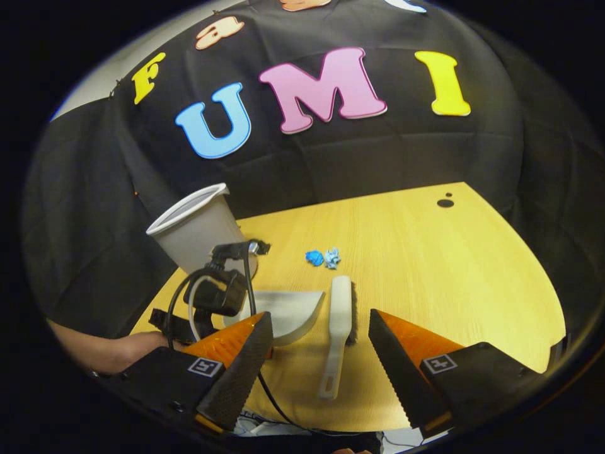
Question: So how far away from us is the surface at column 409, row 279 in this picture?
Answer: In camera coordinates, the surface at column 409, row 279 has a depth of 31.4 centimeters.

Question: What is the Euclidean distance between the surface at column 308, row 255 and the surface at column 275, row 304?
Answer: The Euclidean distance from the surface at column 308, row 255 to the surface at column 275, row 304 measures 14.4 centimeters.

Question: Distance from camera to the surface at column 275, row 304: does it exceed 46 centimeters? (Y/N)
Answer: N

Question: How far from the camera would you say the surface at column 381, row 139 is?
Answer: The surface at column 381, row 139 lies at roughly 51.1 centimeters from the camera.

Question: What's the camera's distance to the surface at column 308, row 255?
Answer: Along the camera's viewing axis, the surface at column 308, row 255 is 43.8 centimeters out.

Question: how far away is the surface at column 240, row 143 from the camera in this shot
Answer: The distance from the camera to the surface at column 240, row 143 is 60.2 centimeters.

